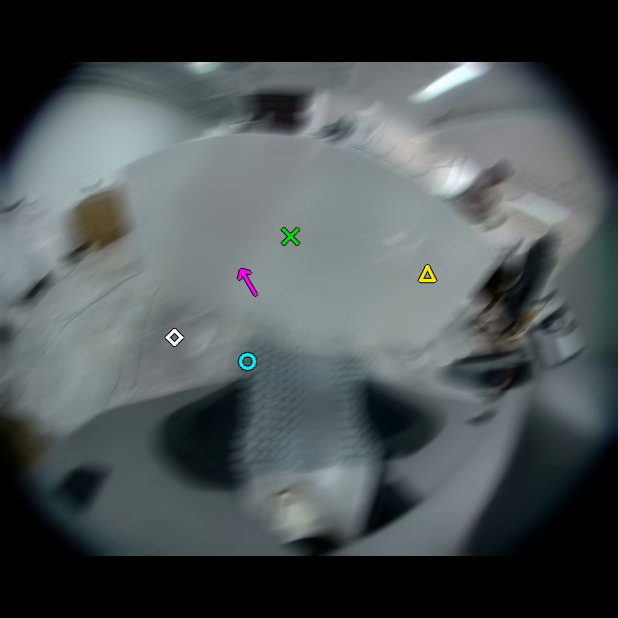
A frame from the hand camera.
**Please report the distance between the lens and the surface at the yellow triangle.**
roughly 36.3 cm

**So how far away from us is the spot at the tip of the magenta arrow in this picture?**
roughly 39.7 cm

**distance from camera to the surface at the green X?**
roughly 33.1 cm

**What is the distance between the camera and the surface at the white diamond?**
roughly 38.9 cm

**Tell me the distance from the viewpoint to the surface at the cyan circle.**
roughly 39.8 cm

